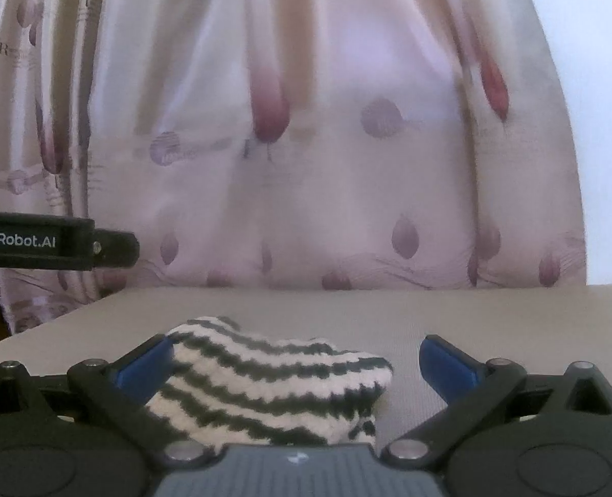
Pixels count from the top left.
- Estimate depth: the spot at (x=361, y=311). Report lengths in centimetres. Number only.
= 61.0
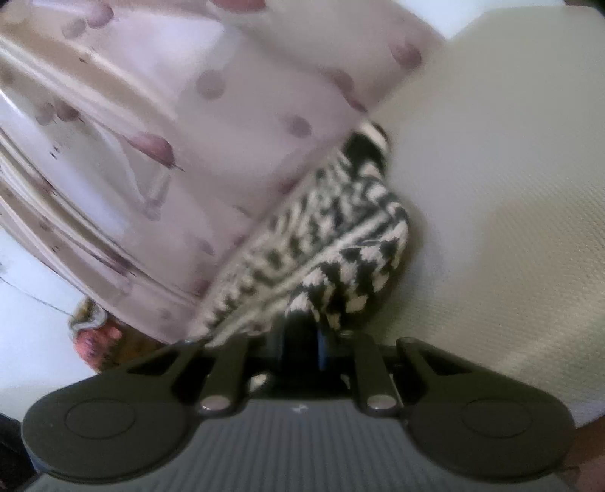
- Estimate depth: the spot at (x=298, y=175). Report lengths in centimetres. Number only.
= 68.2
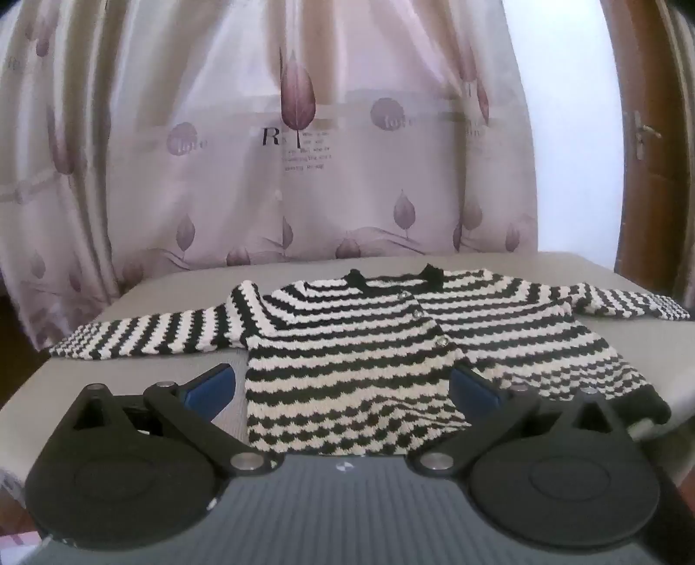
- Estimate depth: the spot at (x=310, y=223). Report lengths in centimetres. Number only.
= 71.1
